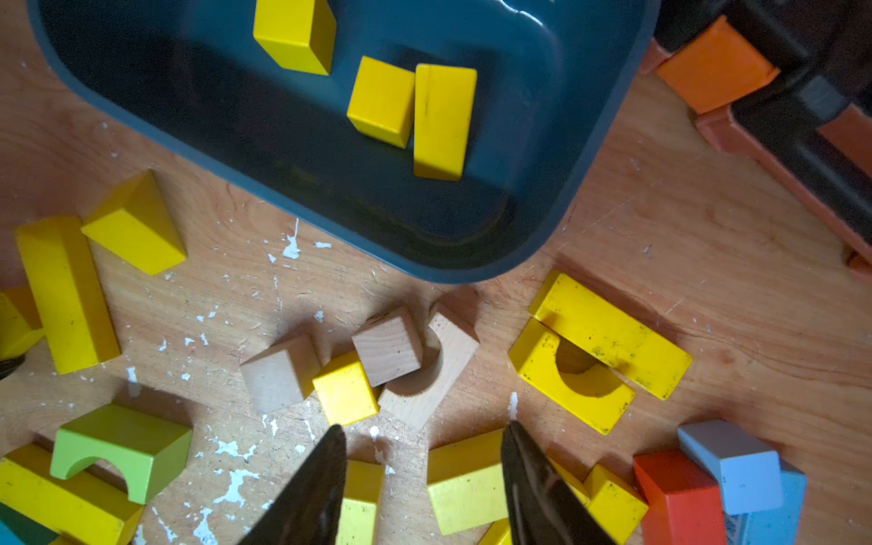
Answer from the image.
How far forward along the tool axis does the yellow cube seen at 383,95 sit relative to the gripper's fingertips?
4 in in the pointing direction.

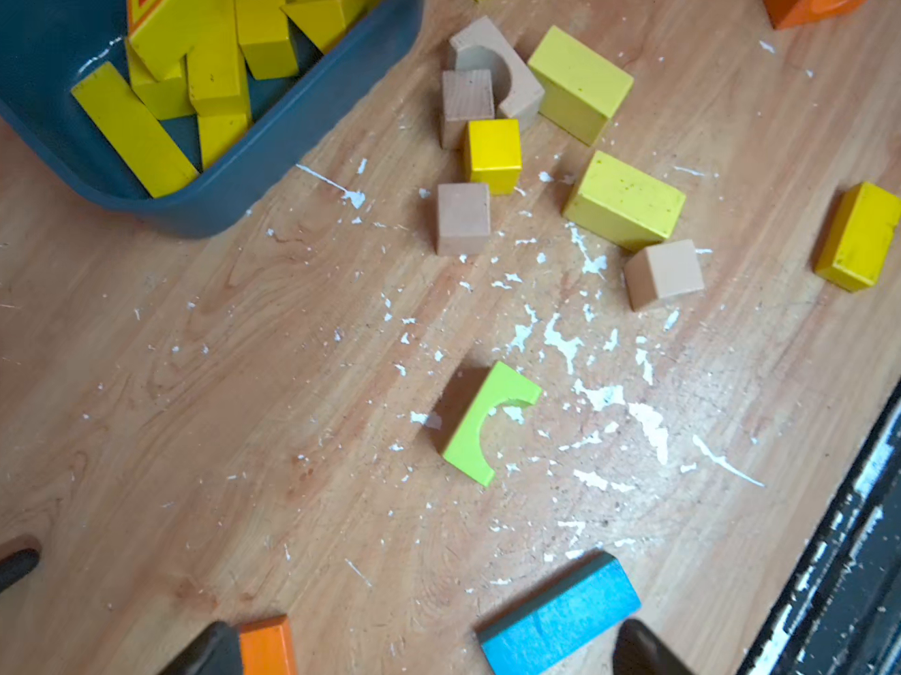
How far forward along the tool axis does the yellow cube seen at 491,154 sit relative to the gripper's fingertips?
9 in in the pointing direction.

